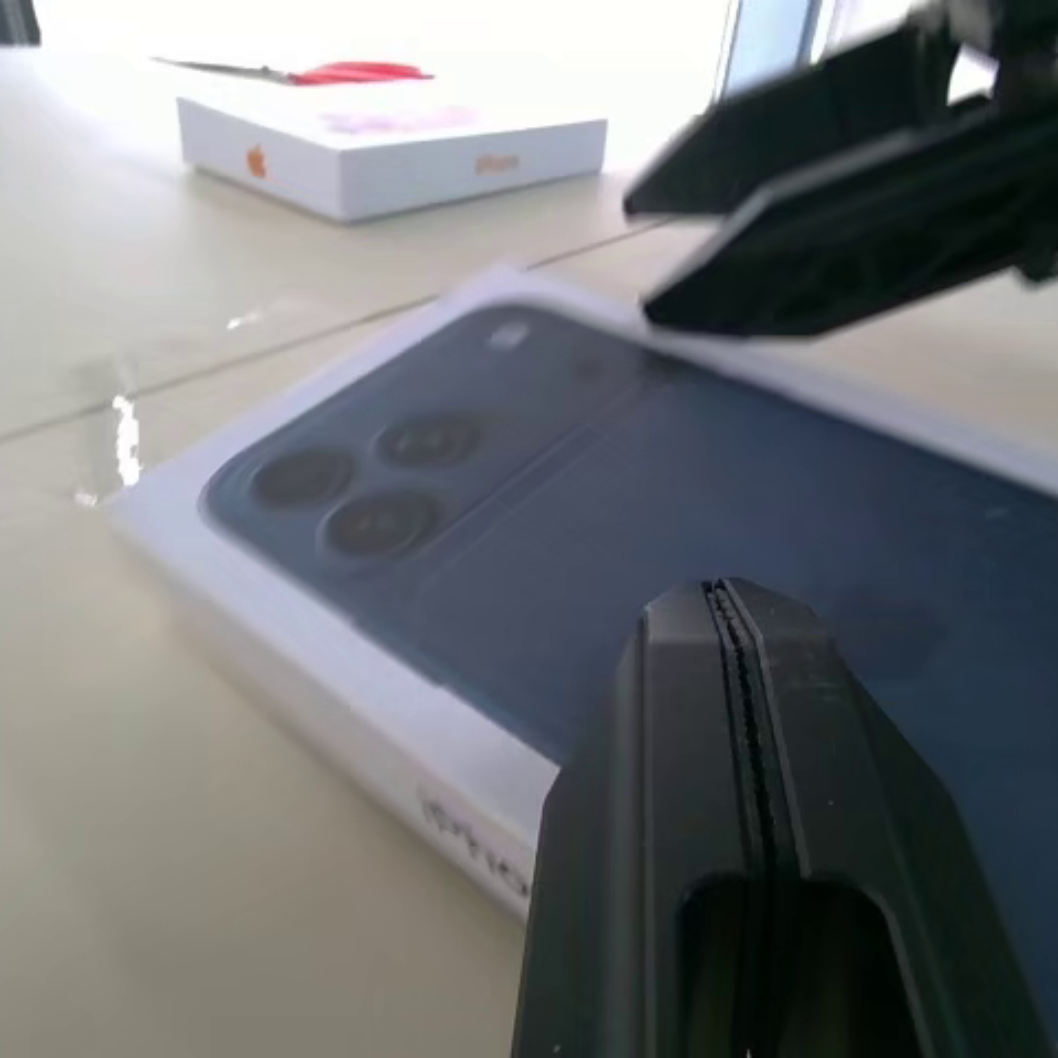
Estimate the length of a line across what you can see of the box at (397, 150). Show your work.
Physical size ≈ 20.0 cm
Edge pixels: (184, 154), (603, 148)
Apparent size = √((603 - 184)² + (154 - 148)²) = 419 px
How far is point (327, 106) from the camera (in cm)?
36.1
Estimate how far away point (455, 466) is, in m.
0.140
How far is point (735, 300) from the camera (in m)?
0.149
